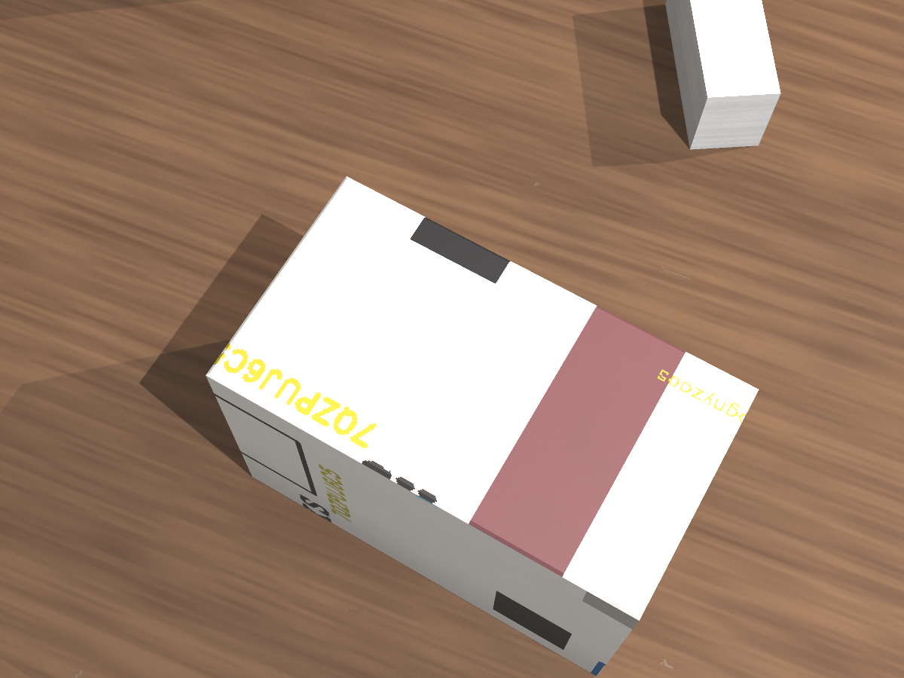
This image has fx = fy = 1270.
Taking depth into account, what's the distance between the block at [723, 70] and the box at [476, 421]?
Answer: Roughly 16.6 cm in a straight line.
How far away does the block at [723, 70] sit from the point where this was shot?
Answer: 39.9 cm from the camera.
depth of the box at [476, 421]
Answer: I'd say 29.7 cm.
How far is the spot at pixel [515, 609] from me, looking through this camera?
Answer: Depth: 33.8 cm.
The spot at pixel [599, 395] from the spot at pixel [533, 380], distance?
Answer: Around 1.6 cm.
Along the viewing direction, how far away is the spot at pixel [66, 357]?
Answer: About 39.2 cm.
